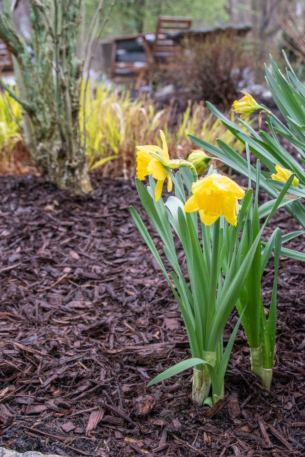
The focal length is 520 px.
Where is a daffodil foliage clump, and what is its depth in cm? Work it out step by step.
Location: (211, 261)
Edges: (161, 131), (221, 396)
Size in pixels = sqrt((221 - 161)^2 + (396 - 131)^2) = 272 px
Actual size: about 36.6 cm
Depth = focal length * actual size / size in pixels = 520 * 36.6 / 272 = 70.0 cm
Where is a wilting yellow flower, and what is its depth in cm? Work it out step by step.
Location: (154, 165)
Edges: (158, 199), (160, 130)
Size in pixels = sqrt((160 - 158)^2 + (199 - 130)^2) = 69 px
Actual size: about 8.7 cm
Depth = focal length * actual size / size in pixels = 520 * 8.7 / 69 = 65.6 cm
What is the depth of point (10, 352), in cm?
85.3
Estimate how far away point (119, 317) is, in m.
0.963
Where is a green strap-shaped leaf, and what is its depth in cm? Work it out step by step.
Location: (176, 369)
Edges: (147, 384), (202, 359)
Size in pixels = sqrt((202 - 147)^2 + (384 - 359)^2) = 60 px
Actual size: about 7.6 cm
Depth = focal length * actual size / size in pixels = 520 * 7.6 / 60 = 65.9 cm
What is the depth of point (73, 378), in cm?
81.2
